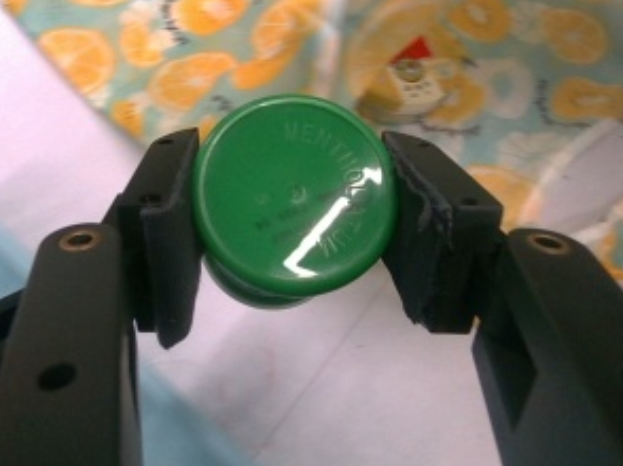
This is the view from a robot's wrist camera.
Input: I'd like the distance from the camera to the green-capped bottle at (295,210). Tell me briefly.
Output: About 8.0 cm from the camera.
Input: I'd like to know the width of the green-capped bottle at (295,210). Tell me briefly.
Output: 3.7 cm wide.
